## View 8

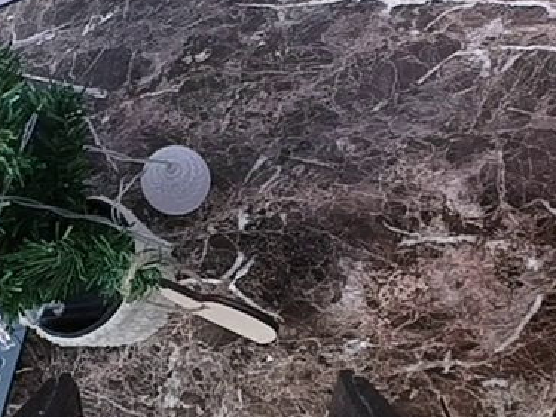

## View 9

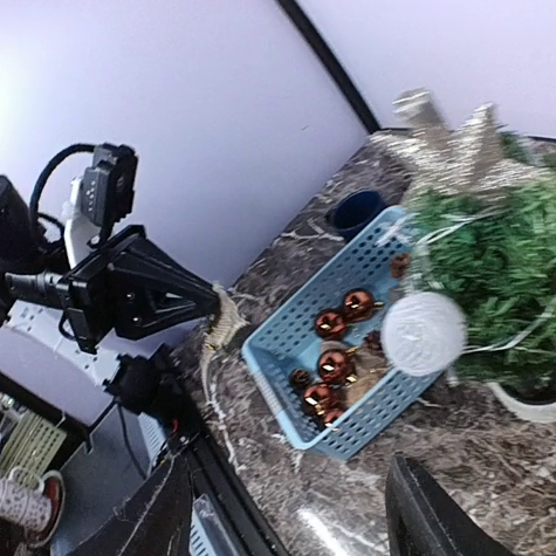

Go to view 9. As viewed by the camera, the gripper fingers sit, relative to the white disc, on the left.
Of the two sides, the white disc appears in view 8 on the left.
